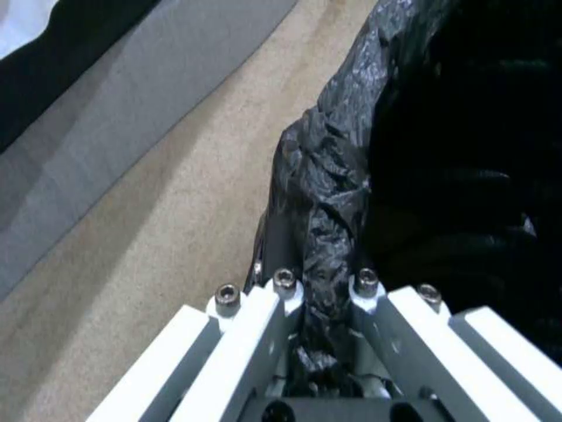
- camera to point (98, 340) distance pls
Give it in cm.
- 41.5 cm or so.
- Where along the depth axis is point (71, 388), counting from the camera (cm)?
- I'd say 38.8 cm.
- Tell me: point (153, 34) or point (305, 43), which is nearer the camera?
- It looks like point (153, 34) is nearer.
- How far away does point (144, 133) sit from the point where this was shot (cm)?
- 54.3 cm from the camera.
